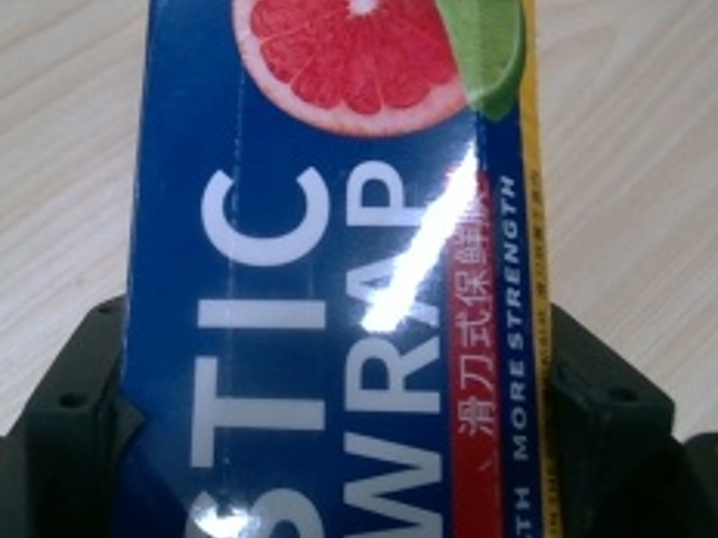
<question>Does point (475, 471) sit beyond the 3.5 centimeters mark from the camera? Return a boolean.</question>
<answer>true</answer>
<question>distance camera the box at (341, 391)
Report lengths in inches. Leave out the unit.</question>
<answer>3</answer>
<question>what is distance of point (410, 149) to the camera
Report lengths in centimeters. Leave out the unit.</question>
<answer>8</answer>
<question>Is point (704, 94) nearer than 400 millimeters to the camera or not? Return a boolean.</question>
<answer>true</answer>
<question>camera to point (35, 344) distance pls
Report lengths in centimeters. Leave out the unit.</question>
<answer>21</answer>
